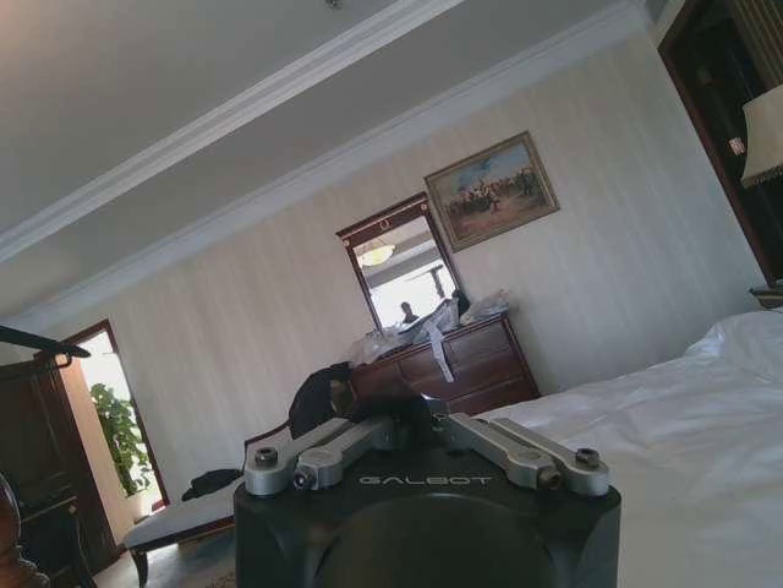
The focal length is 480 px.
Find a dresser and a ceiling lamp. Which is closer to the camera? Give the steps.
Dresser: at (482, 352), depth ≈ 299.6 cm
Ceiling lamp: at (760, 141), depth ≈ 190.2 cm
Compare the depths: 190.2 < 299.6
Answer: ceiling lamp
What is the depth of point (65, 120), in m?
2.438
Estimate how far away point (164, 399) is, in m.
4.167
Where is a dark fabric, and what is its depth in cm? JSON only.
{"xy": [311, 410], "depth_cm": 295.6}
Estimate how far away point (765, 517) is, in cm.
54.4
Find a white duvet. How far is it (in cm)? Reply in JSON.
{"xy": [686, 431], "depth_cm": 86.7}
